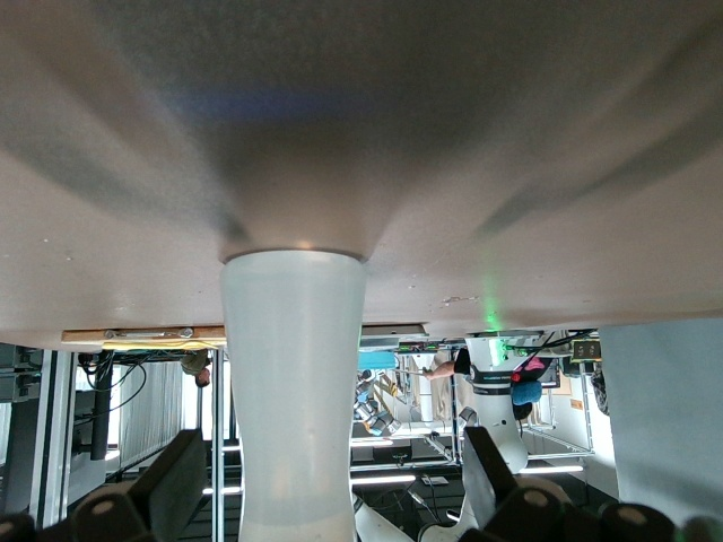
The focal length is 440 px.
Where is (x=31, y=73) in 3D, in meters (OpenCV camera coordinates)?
(-0.051, -0.031, 0.067)

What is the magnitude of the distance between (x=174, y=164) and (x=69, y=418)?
1.287m

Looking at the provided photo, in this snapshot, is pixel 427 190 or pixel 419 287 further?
pixel 419 287

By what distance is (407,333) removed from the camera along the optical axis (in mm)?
731

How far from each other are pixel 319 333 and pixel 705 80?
15.0cm

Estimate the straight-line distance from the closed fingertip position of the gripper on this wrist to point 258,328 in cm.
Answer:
5.6

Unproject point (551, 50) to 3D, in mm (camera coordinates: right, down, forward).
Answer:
(29, -34, 66)

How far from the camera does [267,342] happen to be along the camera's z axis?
18.7 centimetres

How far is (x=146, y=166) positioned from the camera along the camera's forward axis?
0.101 metres

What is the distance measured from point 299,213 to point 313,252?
0.161 feet

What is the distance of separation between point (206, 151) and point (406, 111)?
44 mm

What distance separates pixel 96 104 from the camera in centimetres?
7.5

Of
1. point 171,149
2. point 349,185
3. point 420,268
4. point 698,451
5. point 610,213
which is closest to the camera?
point 171,149

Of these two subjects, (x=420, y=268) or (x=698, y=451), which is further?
(x=698, y=451)

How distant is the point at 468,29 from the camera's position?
0.201ft

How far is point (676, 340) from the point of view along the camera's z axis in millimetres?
1613

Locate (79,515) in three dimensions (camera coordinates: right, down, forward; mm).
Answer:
(-66, 56, 100)

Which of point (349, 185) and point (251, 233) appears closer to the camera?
point (349, 185)

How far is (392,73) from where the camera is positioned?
2.77 inches

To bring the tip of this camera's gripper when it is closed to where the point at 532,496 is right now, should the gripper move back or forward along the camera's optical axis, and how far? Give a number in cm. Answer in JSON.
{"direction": "back", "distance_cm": 5.9}

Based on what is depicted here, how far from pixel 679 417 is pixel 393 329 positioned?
4.937ft

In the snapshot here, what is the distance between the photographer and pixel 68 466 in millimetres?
1096

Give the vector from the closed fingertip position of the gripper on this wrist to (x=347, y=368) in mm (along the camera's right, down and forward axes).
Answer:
(3, -16, 34)

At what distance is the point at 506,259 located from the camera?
22.5 centimetres

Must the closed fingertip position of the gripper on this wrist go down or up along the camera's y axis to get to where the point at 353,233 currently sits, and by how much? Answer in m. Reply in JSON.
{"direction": "up", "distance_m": 0.075}

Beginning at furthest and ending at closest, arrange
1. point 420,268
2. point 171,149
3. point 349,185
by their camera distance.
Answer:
point 420,268 > point 349,185 > point 171,149

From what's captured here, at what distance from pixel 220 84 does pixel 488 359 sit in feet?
4.353
